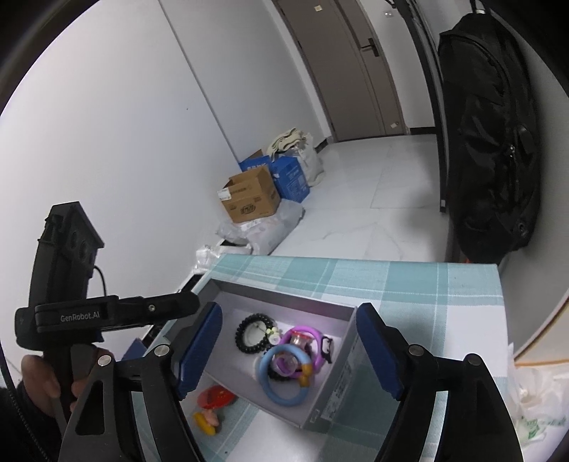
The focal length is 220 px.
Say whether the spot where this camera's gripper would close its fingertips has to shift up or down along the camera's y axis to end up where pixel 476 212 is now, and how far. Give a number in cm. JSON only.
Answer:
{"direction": "up", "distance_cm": 9.4}

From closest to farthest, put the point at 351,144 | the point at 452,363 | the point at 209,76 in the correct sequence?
1. the point at 452,363
2. the point at 209,76
3. the point at 351,144

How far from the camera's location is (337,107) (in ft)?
6.507

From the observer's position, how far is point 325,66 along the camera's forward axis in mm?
1673

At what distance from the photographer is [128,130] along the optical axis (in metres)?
0.694

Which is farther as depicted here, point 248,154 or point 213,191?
point 248,154

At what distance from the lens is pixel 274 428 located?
0.146m

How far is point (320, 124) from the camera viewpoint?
218.1cm

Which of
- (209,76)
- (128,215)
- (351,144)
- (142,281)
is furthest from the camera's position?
(351,144)

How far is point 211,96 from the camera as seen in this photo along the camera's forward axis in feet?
3.409

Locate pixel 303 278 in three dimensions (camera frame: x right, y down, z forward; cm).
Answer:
(1.8, 4.2, 28.9)

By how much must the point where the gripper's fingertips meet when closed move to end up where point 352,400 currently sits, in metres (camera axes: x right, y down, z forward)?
(0.052, 0.093, 0.017)

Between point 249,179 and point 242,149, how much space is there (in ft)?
1.410

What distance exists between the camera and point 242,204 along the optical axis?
110.9 cm

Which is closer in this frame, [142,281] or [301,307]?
[301,307]

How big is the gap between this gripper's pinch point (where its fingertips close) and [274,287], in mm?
168

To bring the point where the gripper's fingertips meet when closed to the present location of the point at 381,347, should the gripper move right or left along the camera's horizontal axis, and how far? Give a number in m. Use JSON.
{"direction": "right", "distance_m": 0.036}

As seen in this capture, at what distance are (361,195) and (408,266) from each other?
41.91 inches

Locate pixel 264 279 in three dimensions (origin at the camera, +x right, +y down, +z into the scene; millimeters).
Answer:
(-37, 47, 315)

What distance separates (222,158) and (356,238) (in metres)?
0.876

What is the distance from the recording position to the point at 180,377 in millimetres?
61

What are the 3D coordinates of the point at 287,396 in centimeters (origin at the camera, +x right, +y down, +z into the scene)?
(-0.2, 13.6, 16.7)

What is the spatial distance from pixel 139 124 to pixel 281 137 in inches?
35.11

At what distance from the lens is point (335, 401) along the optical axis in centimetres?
13.6

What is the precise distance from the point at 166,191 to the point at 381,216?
3.453 ft

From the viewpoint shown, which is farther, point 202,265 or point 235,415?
point 202,265

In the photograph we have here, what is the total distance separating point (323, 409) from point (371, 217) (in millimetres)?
1016
